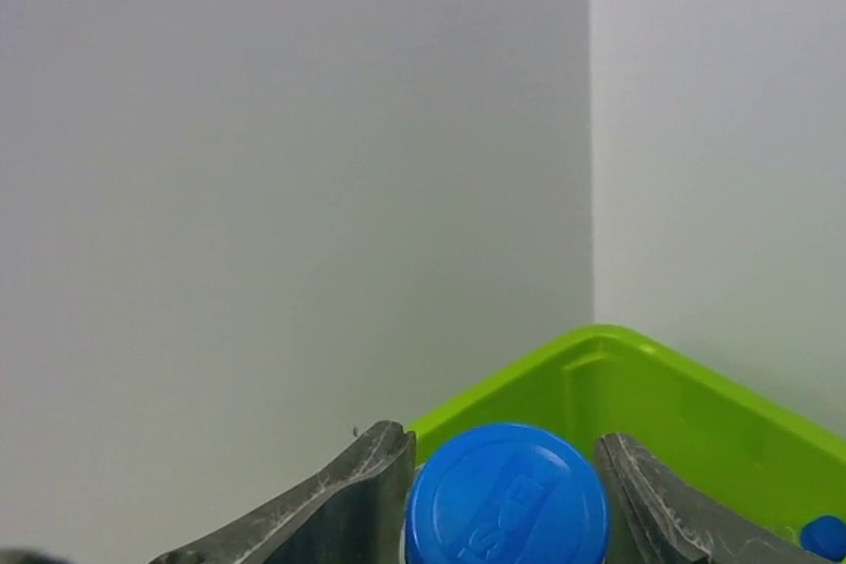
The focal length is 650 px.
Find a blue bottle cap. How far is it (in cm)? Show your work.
Location: (505, 537)
Opposite edges: (405, 534), (607, 534)
Size in pixels = 607 - 405 = 202 px
Physical size ≈ 3.3 cm
Depth = focal length * physical size / size in pixels = 650 * 3.3 / 202 = 10.6 cm
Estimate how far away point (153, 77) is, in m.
0.429
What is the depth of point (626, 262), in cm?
68.6
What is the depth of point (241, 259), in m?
0.525
